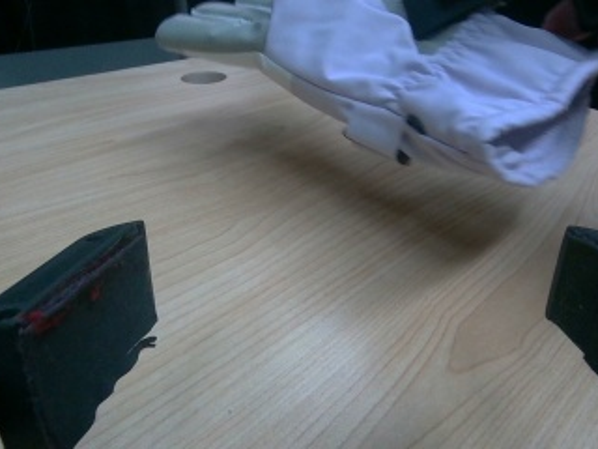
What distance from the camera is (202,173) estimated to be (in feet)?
0.89

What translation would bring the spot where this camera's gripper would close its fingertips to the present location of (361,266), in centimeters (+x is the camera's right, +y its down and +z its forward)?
(1.7, 1.4, 8.3)

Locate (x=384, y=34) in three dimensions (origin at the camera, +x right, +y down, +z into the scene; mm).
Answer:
(39, -86, 181)

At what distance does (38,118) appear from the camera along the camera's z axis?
344 mm

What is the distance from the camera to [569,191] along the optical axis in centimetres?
25.5

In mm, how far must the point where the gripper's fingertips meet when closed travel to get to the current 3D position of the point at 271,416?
64

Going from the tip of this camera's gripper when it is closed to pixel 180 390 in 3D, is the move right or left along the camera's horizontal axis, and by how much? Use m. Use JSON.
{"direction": "left", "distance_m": 0.055}

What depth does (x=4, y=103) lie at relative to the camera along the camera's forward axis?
1.214 feet

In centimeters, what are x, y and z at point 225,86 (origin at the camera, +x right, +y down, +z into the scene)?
(-7.6, -14.2, 42.1)

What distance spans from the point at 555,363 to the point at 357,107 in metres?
0.13

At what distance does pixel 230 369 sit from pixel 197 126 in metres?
0.24

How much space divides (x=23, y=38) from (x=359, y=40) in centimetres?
112.7

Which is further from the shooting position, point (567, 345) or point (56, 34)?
point (56, 34)

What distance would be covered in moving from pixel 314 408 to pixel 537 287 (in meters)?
0.12

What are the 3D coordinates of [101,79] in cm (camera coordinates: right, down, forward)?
(-21.2, -15.6, 43.8)

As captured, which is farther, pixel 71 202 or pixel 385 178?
pixel 385 178

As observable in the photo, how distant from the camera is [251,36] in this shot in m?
0.21

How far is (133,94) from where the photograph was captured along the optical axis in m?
0.40

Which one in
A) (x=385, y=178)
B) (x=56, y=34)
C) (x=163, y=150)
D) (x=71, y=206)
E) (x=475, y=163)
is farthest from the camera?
(x=56, y=34)

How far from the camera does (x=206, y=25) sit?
0.746 ft

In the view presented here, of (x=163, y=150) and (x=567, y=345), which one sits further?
(x=163, y=150)

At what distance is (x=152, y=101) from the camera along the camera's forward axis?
0.38 m

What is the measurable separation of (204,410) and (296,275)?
7.3 cm

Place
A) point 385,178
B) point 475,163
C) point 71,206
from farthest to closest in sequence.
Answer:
point 385,178 → point 71,206 → point 475,163

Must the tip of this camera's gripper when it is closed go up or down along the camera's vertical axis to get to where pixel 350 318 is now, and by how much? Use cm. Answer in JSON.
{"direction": "down", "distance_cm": 3.3}

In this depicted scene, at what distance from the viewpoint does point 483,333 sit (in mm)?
162

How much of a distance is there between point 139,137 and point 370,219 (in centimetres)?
19.6
